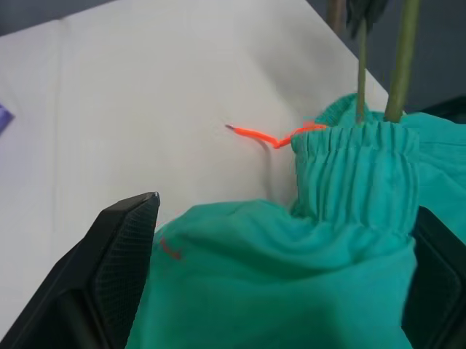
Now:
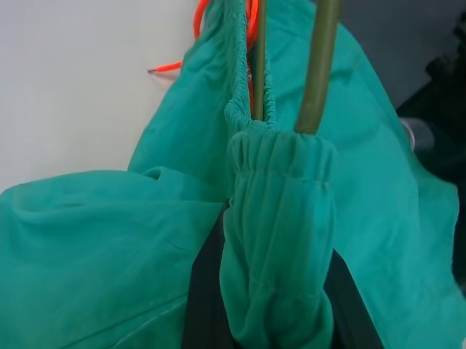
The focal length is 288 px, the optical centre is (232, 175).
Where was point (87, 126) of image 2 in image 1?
[196, 196]
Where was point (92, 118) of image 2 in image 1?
[198, 189]
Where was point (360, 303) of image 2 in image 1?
on the gripper
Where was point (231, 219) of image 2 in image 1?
on the gripper
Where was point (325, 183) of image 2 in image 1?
on the gripper
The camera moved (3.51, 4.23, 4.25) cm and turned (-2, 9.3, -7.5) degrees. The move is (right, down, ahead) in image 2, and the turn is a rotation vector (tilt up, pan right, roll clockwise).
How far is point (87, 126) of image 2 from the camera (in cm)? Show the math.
In image 1: (196, 196)
Lens distortion: small
With the camera's turn undone = (196, 196) rotated by (2, -9.3, 7.5) degrees = (145, 178)
Parallax in x = 145 - 87 = 58 px
Pixels from centre = 145 - 232 = -87 px
Depth = (focal length * move right - pixels from centre * move ahead) / parallax = (288 * 3.51 - (-87) * 4.25) / 58 = (1010.88 - (-369.75)) / 58 = 1380.63 / 58 = 23.8 cm
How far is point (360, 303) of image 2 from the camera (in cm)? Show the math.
In image 1: it moves with the camera, so can't triangulate
Estimated depth ~ 6.1 cm
